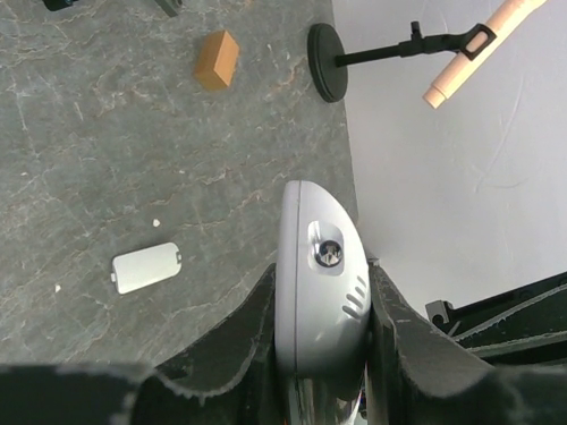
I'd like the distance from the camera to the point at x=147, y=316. roughly 38.7 cm
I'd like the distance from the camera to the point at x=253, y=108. roughly 54.7 cm
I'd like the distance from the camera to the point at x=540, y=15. roughly 69.1 cm
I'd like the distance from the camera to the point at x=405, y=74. roughly 79.6 cm
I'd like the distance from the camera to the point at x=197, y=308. roughly 43.9 cm
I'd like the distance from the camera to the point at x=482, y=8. roughly 72.6 cm
